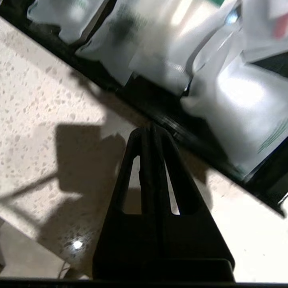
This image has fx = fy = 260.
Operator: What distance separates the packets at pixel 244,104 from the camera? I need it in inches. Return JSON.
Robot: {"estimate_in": 6.6}
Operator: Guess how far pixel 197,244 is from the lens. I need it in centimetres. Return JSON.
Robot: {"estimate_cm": 7.5}
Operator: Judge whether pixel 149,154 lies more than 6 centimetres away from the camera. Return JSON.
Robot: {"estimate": true}
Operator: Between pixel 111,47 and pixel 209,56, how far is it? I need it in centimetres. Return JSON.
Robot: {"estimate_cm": 6.2}
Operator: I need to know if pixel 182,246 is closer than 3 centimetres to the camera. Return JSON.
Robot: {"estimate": false}
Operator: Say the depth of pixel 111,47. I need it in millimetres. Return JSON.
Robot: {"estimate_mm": 165}
